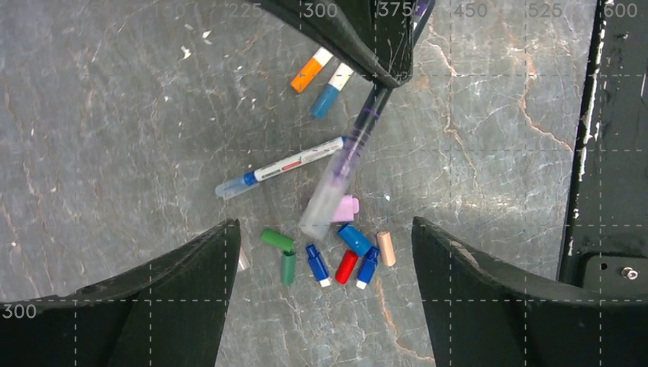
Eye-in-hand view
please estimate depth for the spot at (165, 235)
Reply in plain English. From the lens, the spot at (165, 235) is about 33.0 cm away.
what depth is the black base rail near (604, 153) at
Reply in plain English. The black base rail near (604, 153) appears at a camera distance of 28.4 cm.
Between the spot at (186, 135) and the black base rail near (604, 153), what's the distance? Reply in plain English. The vector from the spot at (186, 135) to the black base rail near (604, 153) has a length of 37.6 cm.
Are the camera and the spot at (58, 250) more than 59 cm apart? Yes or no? No
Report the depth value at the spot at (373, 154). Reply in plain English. From where the picture was taken, the spot at (373, 154) is about 30.1 cm away.
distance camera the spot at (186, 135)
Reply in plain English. The spot at (186, 135) appears at a camera distance of 31.2 cm.
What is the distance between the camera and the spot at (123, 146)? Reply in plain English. The estimated depth of the spot at (123, 146) from the camera is 31.9 cm.
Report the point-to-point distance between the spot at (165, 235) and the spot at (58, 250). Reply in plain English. The spot at (165, 235) and the spot at (58, 250) are 12.1 cm apart.
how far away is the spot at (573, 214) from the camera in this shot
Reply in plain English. The distance between the lens and the spot at (573, 214) is 29.5 cm.
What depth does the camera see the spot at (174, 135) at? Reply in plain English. The distance between the camera and the spot at (174, 135) comes out to 31.3 cm.
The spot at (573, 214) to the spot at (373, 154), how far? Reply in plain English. Going straight from the spot at (573, 214) to the spot at (373, 154) covers 18.9 cm.
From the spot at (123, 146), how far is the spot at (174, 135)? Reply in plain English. The Euclidean distance from the spot at (123, 146) to the spot at (174, 135) measures 5.4 cm.
